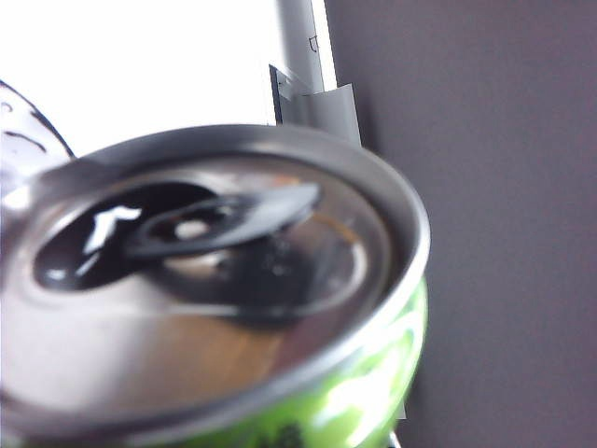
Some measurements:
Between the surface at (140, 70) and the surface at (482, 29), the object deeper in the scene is the surface at (482, 29).
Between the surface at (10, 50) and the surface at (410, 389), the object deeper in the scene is the surface at (410, 389).
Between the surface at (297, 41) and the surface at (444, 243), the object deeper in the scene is the surface at (297, 41).
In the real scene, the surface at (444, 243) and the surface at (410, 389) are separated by 0.157 meters, point to point.
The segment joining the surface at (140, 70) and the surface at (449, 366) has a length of 0.380 meters.
